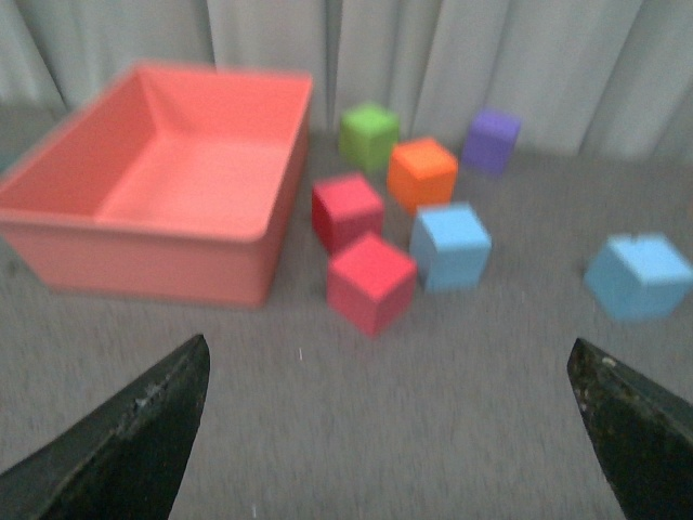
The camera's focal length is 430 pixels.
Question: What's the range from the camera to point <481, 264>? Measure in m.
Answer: 0.439 m

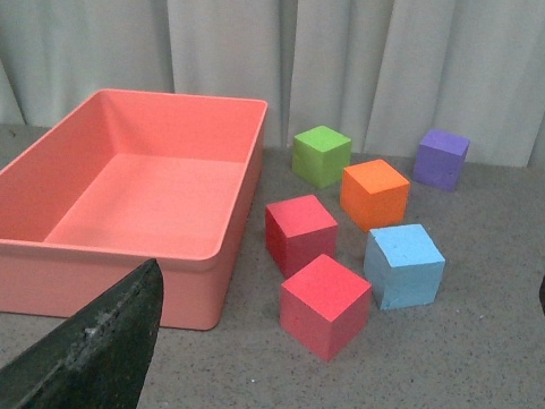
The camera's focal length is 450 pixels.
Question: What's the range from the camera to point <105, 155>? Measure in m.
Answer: 0.671 m

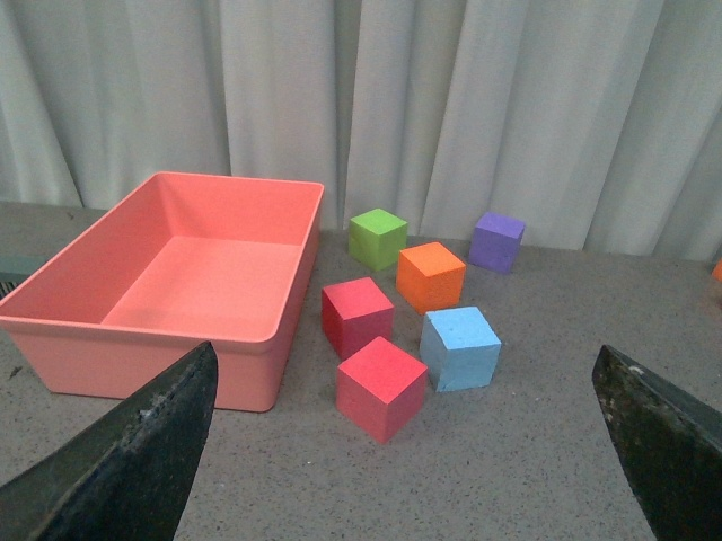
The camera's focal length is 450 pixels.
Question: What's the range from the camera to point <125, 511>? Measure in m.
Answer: 0.067 m

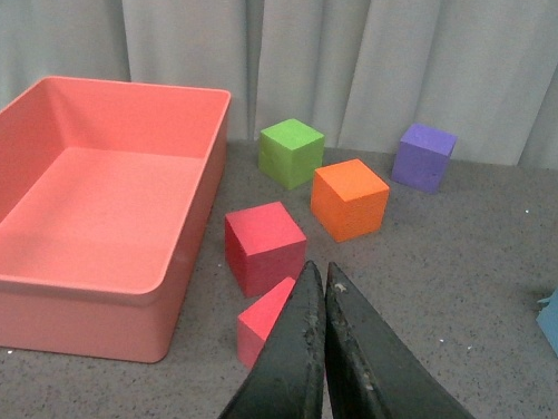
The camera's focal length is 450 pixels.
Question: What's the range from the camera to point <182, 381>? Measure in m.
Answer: 0.355 m

